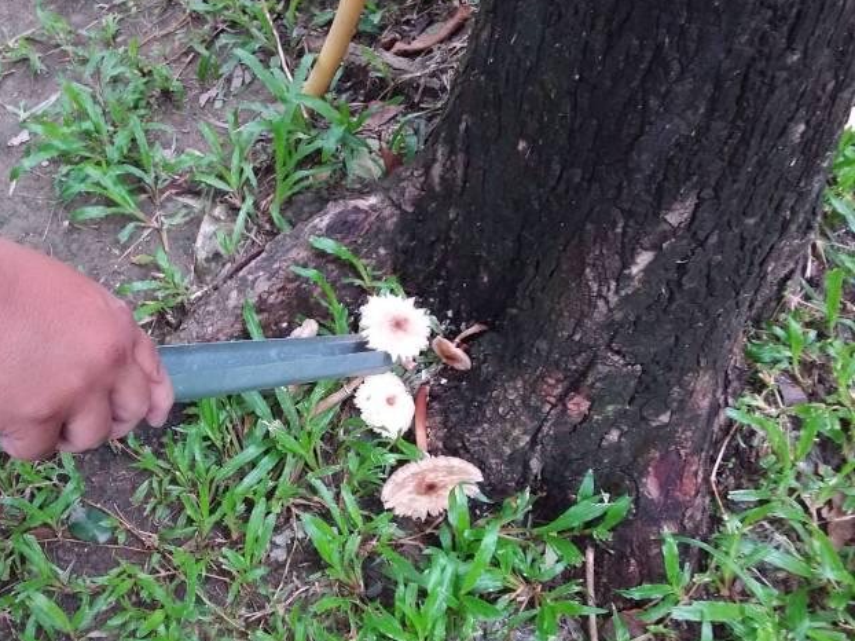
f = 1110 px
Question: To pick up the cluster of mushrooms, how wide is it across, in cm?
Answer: Roughly 8.8 cm.

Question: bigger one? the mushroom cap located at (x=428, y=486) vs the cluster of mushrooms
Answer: The cluster of mushrooms.

